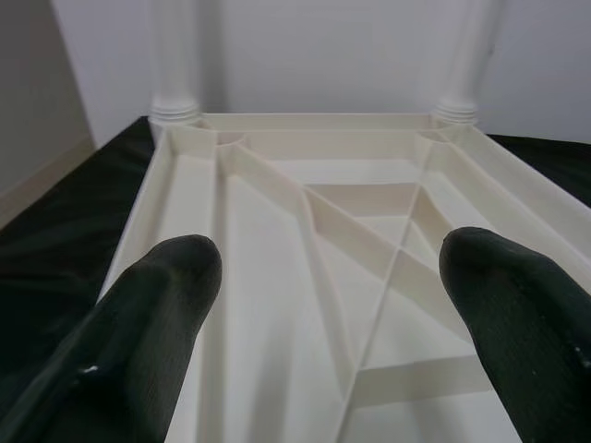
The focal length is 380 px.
- more distant of point x=254, y=401 / point x=266, y=261: point x=266, y=261
- camera depth of point x=131, y=125 (millimeters): 473
- point x=189, y=329 or point x=477, y=136 farther away: point x=477, y=136
- sensor-to-point x=343, y=48 distance (millimeters): 460
- straight-line distance point x=131, y=125 to point x=375, y=31 (millimeters): 327
- sensor-to-point x=375, y=31 distance (millimeters): 444
